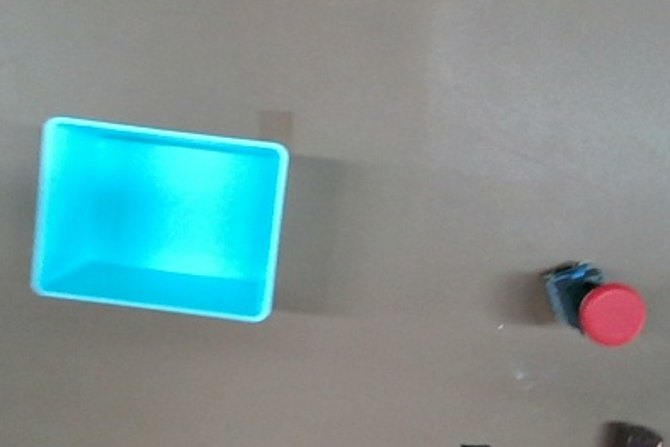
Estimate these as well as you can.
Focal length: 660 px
[request] How broad is the red button, in millimeters? Tell me briefly.
[reply] Something like 39 millimeters.
[request] Range to the red button, in millimeters? Tell me briefly.
[reply] Close to 389 millimeters.
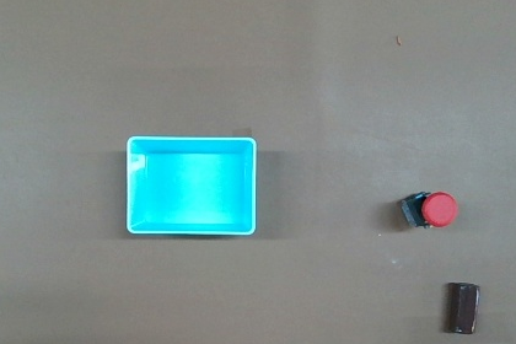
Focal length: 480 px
[request] Range to the red button, in millimeters? Tell me briefly.
[reply] Close to 523 millimeters.
